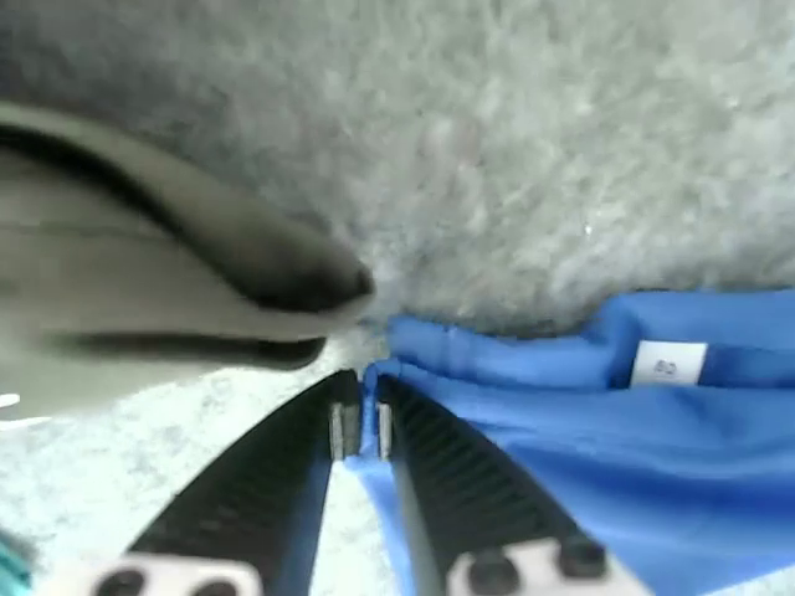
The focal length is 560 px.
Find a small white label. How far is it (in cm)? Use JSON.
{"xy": [663, 363], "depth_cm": 13.2}
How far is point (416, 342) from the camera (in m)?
0.13
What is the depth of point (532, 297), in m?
0.13
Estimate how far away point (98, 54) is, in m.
0.09
